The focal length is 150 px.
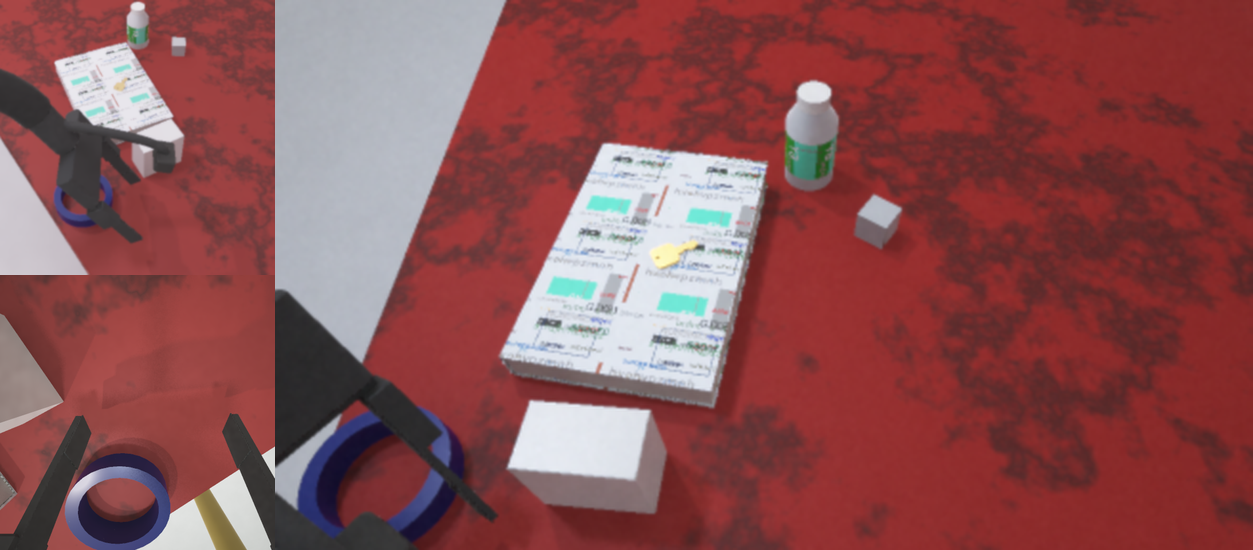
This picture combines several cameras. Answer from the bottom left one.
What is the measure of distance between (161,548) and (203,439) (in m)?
1.732

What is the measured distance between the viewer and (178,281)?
0.126m

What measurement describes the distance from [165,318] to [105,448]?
0.134 meters

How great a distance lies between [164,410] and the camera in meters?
0.151

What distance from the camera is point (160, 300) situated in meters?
0.129

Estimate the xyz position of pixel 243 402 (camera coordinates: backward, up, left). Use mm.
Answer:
(-147, 10, -108)

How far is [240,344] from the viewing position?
13.5cm

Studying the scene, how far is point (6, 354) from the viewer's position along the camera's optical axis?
115 mm

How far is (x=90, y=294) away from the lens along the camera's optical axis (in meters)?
0.130

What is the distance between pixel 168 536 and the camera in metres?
1.353

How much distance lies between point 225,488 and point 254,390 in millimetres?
1421

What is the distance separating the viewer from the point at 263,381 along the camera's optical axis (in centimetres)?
14.2

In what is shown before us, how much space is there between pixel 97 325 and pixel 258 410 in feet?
0.572

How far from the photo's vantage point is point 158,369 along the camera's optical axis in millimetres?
142

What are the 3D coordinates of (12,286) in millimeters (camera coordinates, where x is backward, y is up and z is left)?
(-131, 98, 96)

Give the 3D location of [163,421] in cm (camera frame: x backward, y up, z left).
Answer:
(-15.3, -0.9, -2.7)

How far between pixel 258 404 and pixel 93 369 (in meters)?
0.167

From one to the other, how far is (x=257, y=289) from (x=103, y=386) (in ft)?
0.525
